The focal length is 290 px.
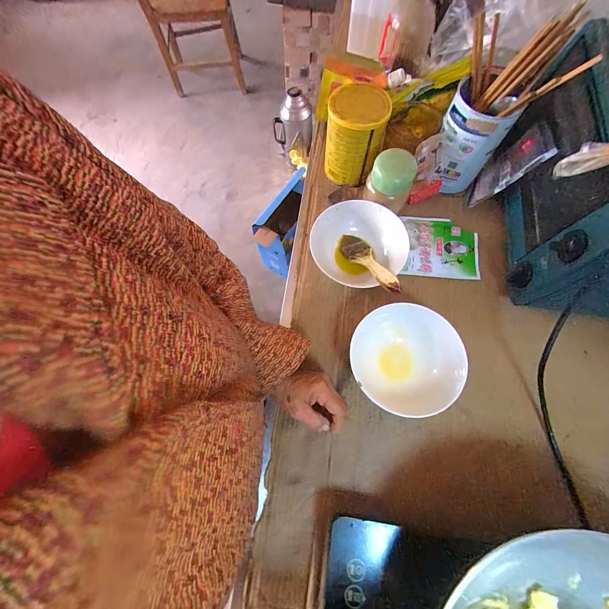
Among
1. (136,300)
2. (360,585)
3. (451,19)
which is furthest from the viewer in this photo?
(451,19)

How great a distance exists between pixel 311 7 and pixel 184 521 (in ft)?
4.791

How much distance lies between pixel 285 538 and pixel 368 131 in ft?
1.957

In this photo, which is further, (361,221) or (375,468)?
(361,221)

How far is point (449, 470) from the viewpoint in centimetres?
40.3

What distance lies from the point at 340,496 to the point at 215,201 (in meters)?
1.461

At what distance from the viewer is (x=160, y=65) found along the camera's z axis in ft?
5.409

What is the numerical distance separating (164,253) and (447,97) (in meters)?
0.542

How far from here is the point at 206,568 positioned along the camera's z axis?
0.214 meters

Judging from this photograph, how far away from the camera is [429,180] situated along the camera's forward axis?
0.501 m

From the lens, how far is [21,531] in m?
0.096

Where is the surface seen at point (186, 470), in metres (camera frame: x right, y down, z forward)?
(-0.076, 0.108, 0.185)

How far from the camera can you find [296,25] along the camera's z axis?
1.125 metres

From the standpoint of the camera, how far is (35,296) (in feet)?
0.390

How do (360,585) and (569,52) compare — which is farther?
(569,52)

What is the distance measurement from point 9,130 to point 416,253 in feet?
1.644

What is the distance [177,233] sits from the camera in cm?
29.0

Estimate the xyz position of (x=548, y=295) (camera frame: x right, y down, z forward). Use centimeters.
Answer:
(36.3, -1.4, 42.4)

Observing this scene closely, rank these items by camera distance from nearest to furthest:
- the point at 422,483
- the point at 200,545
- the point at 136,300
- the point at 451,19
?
1. the point at 136,300
2. the point at 200,545
3. the point at 422,483
4. the point at 451,19

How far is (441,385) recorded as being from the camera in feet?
1.271

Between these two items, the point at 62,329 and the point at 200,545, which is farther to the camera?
the point at 200,545

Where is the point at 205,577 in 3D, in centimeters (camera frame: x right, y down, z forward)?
(-7.3, 20.1, 21.1)

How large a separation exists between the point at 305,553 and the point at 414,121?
71.4 cm
